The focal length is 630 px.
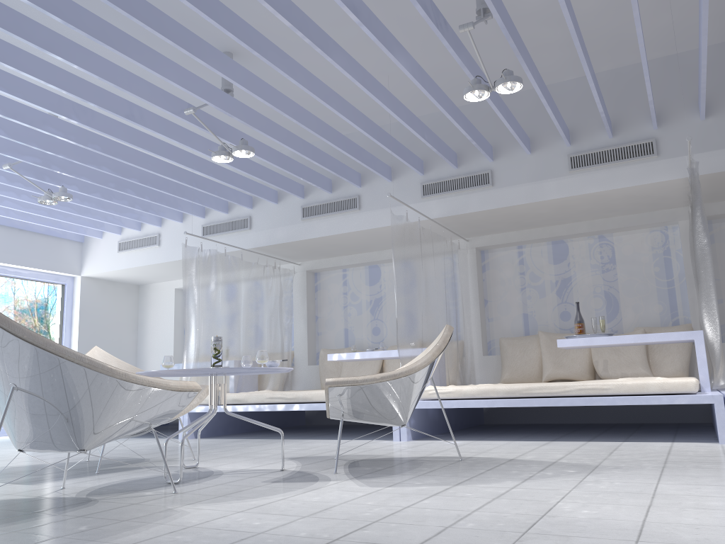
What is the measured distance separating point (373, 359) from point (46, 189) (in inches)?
148

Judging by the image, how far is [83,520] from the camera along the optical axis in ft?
7.10

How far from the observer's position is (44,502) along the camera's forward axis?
101 inches

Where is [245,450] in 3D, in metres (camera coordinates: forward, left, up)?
(4.56, 0.85, -1.29)

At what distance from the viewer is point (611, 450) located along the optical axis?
3707 mm

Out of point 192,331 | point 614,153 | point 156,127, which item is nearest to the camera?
point 156,127

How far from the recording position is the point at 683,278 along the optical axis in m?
6.07

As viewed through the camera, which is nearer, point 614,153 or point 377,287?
point 614,153

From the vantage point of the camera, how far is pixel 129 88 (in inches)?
169

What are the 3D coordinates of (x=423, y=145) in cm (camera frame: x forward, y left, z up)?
(624, -60, 126)

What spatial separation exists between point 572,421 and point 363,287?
2.86 meters

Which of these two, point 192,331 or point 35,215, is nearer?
point 192,331

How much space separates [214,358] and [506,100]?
3.90 m

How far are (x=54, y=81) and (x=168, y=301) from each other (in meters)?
5.07

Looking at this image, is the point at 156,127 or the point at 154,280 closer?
the point at 156,127

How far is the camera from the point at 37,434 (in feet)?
8.09

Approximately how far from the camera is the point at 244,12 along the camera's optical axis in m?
4.48

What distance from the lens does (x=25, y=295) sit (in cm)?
951

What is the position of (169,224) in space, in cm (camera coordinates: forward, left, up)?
(772, 237, 59)

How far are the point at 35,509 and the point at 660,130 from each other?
16.8 feet

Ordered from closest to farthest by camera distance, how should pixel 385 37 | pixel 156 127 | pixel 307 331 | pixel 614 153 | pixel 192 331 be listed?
1. pixel 385 37
2. pixel 156 127
3. pixel 614 153
4. pixel 192 331
5. pixel 307 331

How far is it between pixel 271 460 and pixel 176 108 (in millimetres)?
2658

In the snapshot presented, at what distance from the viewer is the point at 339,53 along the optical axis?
4.06m
